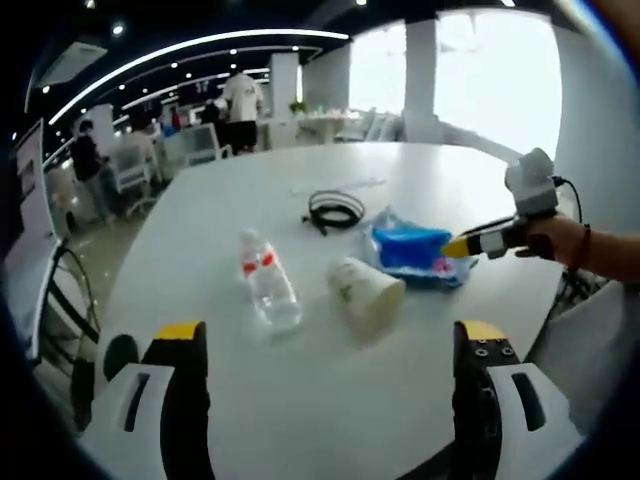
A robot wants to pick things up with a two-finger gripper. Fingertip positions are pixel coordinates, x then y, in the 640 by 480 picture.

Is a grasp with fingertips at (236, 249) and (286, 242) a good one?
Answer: No

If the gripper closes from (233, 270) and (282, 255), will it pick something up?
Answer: Yes

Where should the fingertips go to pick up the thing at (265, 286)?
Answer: [[237, 276], [283, 260]]

